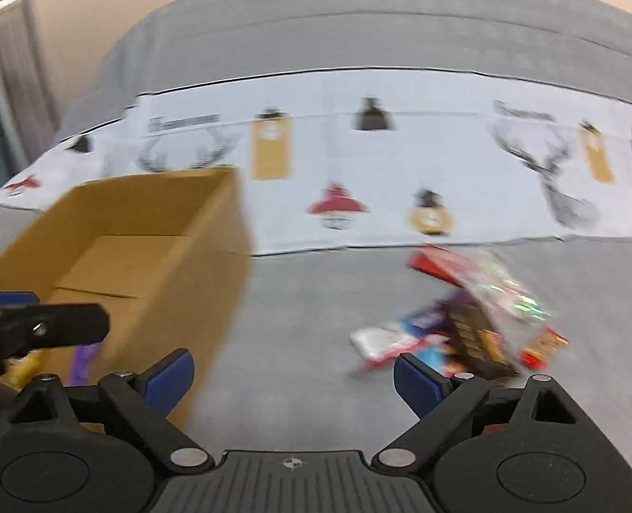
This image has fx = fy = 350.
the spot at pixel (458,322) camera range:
0.322 metres
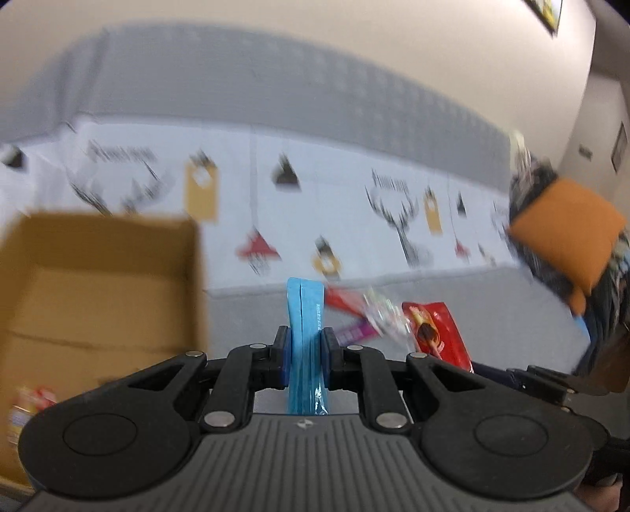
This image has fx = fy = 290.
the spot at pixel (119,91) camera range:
0.393 metres
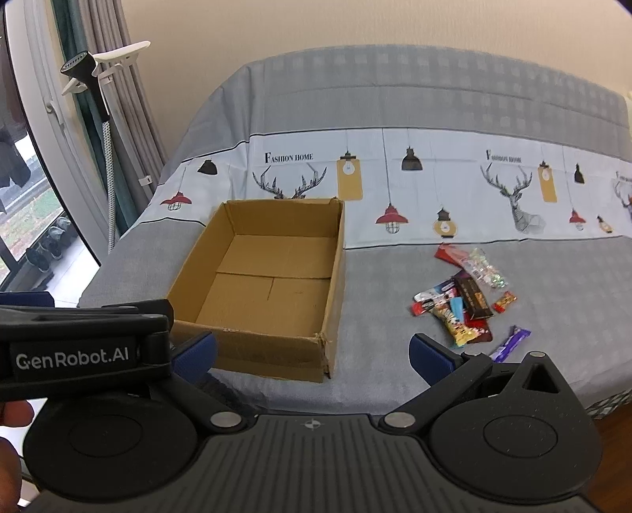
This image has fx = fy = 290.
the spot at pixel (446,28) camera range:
0.630 metres
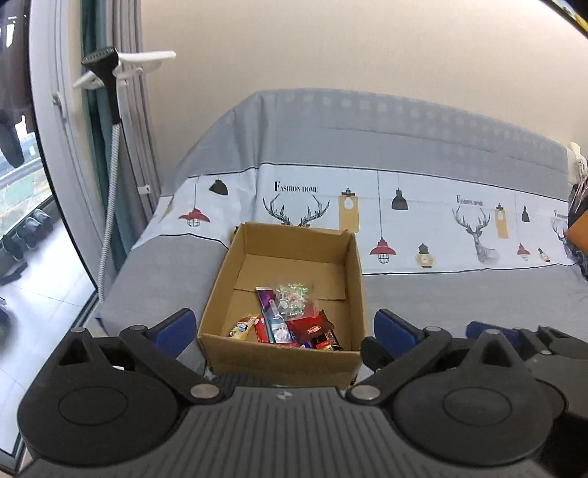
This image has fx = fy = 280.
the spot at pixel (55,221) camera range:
1.762 metres
